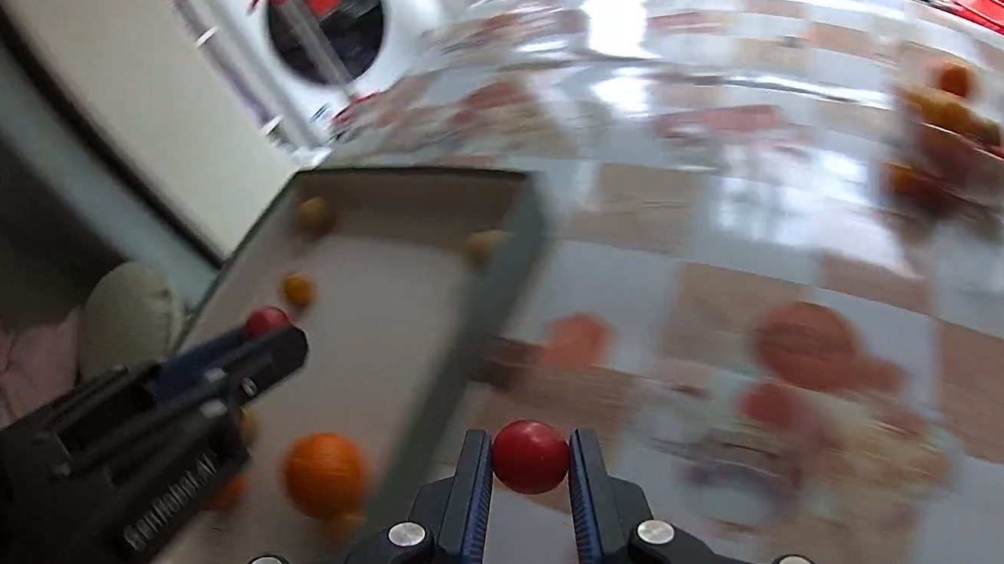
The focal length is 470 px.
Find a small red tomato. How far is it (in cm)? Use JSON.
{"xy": [528, 452], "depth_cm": 11.1}
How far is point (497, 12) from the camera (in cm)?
45.5
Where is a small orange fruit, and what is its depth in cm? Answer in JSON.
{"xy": [324, 466], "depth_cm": 17.1}
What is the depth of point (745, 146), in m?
0.24
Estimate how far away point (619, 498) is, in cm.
8.7
